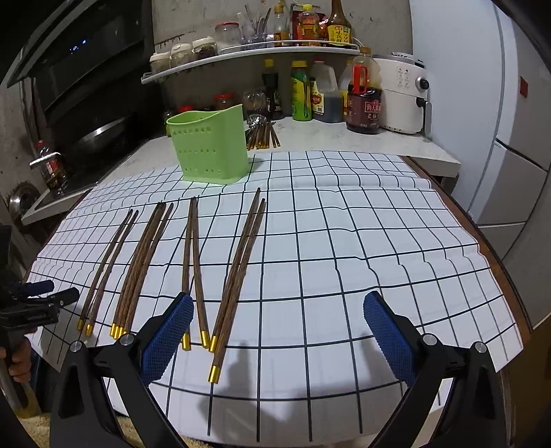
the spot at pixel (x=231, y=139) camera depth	0.335 m
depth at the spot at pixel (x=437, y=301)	0.173 m
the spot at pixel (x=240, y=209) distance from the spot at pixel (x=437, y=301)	0.289 m
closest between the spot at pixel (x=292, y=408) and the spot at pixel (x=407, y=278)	The spot at pixel (x=292, y=408)
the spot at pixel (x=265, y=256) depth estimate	0.241 m
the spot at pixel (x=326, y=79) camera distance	0.587 m
